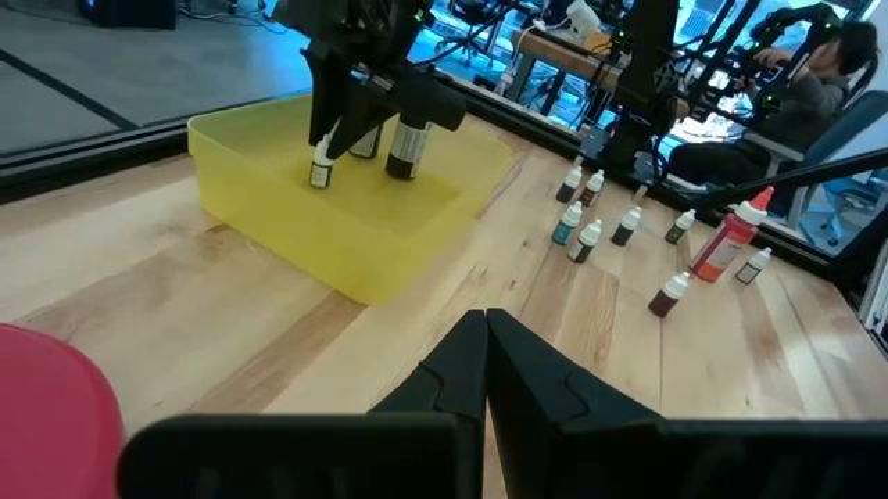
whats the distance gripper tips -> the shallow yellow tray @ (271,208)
The shallow yellow tray @ (271,208) is located 245 mm from the end effector's fingertips.
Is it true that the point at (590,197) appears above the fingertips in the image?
Yes.
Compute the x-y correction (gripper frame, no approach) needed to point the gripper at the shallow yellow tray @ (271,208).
The sideways and vertical offset from the gripper's axis to the shallow yellow tray @ (271,208) is 132 mm to the left and 21 mm down.
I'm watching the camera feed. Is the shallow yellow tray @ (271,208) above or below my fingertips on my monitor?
The shallow yellow tray @ (271,208) appears above the fingertips in the frame.
